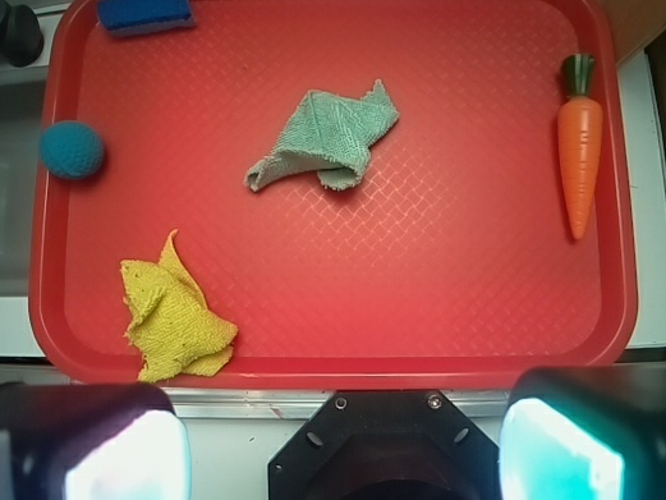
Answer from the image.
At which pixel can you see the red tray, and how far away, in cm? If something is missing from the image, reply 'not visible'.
(451,313), 28.9 centimeters
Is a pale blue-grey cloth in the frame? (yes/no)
Yes
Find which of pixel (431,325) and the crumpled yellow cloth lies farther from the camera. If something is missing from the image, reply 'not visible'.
Pixel (431,325)
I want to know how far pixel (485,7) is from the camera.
31.3 centimeters
